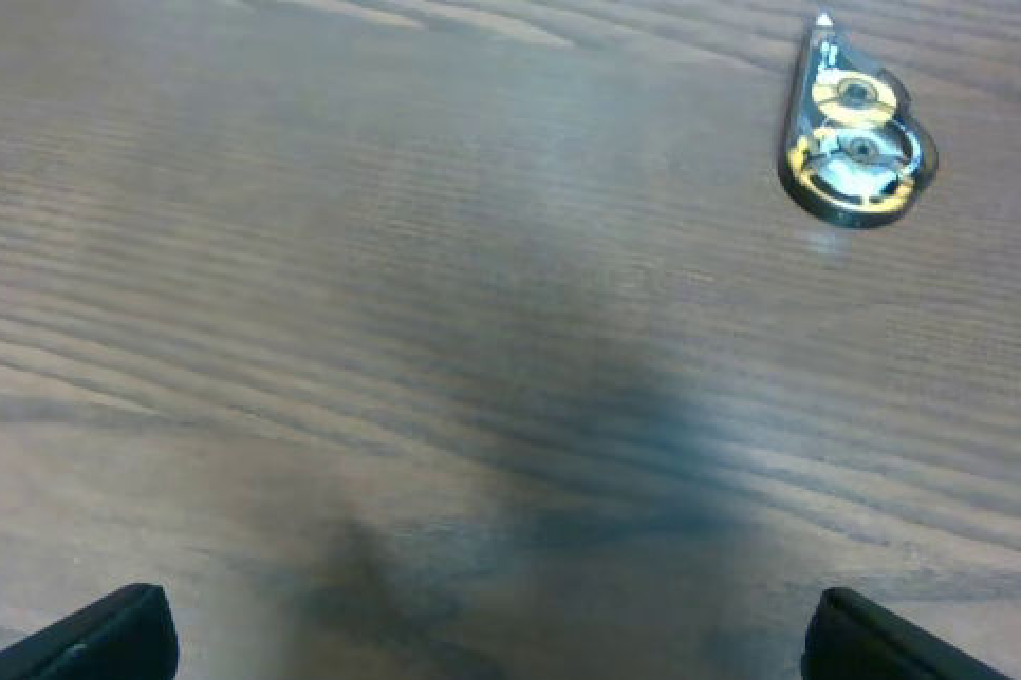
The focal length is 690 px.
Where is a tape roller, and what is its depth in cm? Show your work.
Position in the image: (857, 155)
Endpoints: (793, 91), (912, 202)
Size in pixels = √((912 - 793)² + (202 - 91)²) = 163 px
Physical size ≈ 5.7 cm
Distance = focal length × physical size / size in pixels = 690 × 5.7 / 163 = 24.1 cm
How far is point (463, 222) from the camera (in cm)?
22.7
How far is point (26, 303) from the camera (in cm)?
21.3
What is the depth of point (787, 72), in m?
0.261
